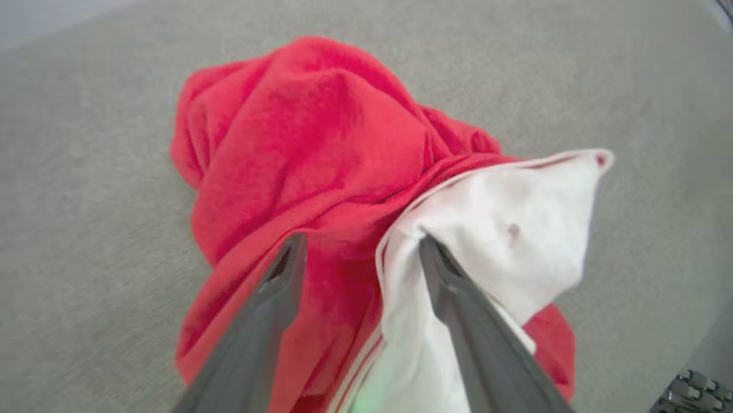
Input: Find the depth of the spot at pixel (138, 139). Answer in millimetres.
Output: 176 millimetres
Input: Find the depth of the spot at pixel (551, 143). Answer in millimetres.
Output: 202 millimetres
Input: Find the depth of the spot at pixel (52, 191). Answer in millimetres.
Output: 164 millimetres
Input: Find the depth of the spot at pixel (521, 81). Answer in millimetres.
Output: 214 millimetres
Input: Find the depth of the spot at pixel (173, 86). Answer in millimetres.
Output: 189 millimetres
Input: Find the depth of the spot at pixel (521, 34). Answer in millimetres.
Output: 230 millimetres
